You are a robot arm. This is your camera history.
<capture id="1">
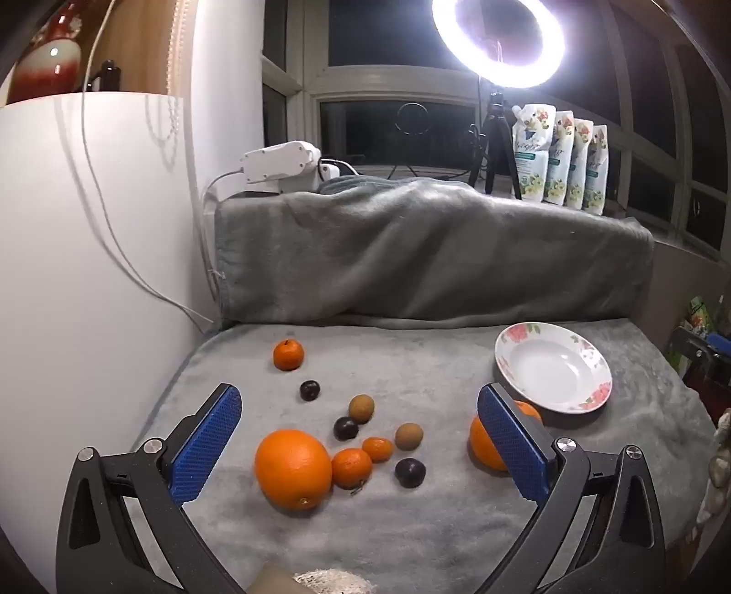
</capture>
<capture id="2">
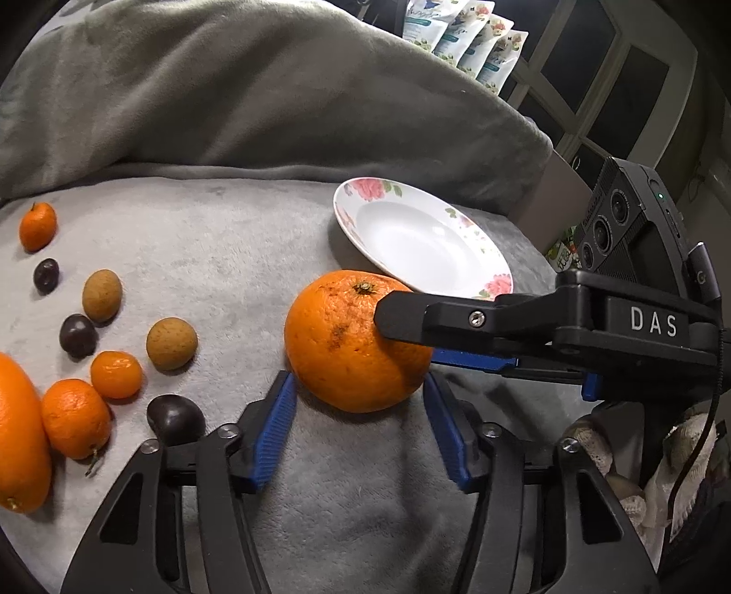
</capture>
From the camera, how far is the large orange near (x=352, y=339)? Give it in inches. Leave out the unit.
4.3

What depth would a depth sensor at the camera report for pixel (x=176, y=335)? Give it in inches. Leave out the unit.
4.4

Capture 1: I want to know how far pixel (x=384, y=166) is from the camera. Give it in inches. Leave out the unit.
42.3

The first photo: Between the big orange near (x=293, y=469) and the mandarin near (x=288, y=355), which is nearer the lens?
big orange

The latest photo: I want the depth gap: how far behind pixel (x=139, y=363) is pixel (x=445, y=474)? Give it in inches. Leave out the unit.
0.9

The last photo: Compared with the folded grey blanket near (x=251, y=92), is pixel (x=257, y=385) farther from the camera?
no

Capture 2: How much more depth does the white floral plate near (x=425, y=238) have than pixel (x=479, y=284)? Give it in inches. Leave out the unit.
1.5

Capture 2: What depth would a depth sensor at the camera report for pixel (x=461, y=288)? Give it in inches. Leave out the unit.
9.3

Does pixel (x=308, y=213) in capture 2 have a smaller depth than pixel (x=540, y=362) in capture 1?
yes

